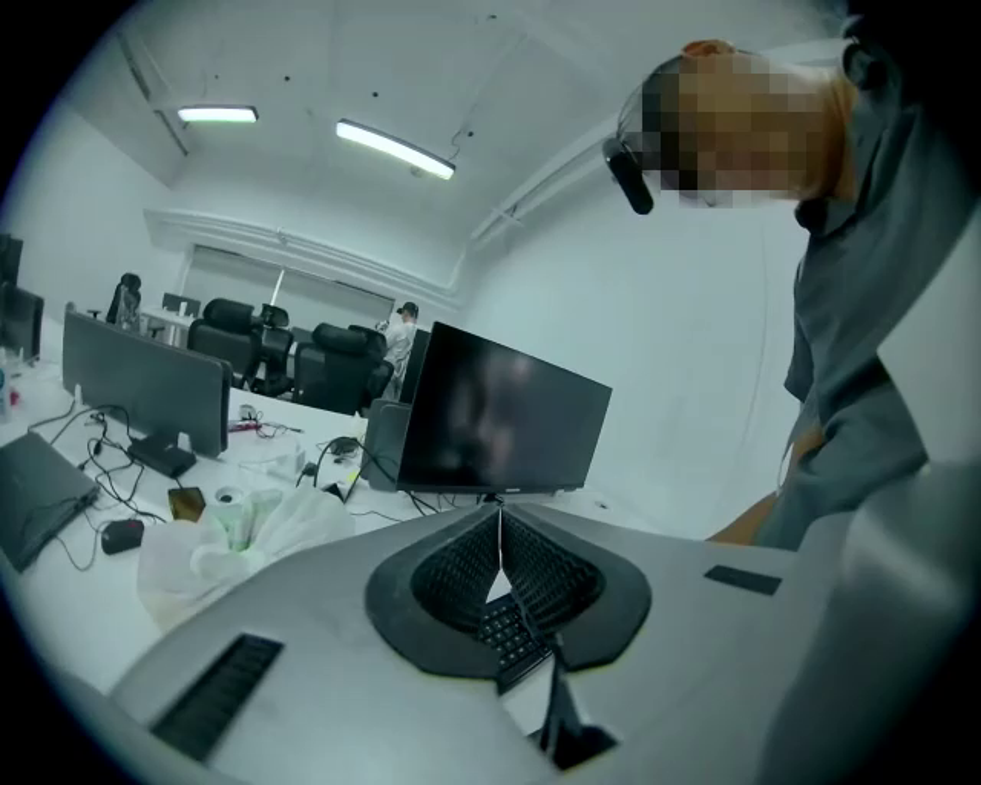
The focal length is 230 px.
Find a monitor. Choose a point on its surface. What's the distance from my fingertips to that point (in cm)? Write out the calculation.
Where the fingertips would meet: pixel (508, 498), depth ≈ 11.0 cm
Monitor: pixel (498, 420), depth ≈ 53.8 cm
Ahead = object depth - fingertip depth = 53.8 - 11.0 = 42.8 cm
Right of the fingertips ≈ 0.7 cm
Down from the fingertips ≈ 1.5 cm
Total distance = √(ahead² + right² + down²) = √(42.8² + 0.7² + 1.5²) = 42.8 cm
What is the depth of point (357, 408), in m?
1.493
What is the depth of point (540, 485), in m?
0.649
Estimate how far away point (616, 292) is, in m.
1.212
